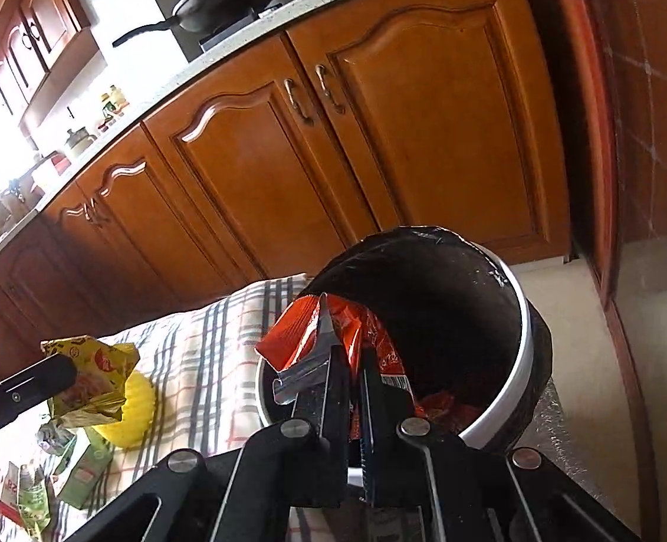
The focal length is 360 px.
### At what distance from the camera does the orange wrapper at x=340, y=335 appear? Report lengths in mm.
approx. 124 mm

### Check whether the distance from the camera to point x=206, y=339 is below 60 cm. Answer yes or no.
yes

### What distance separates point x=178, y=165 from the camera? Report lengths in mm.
approx. 841 mm

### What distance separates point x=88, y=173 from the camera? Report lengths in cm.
approx. 93.5 cm

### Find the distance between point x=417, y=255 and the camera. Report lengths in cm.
approx. 29.0 cm

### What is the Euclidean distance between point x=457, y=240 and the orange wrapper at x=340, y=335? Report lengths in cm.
approx. 16.5 cm

